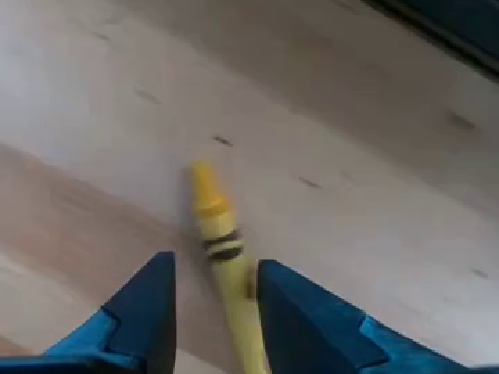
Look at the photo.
Distance from the end of the fingers to the yellow crayon seen at <230, 262>, please.
0.2 in.
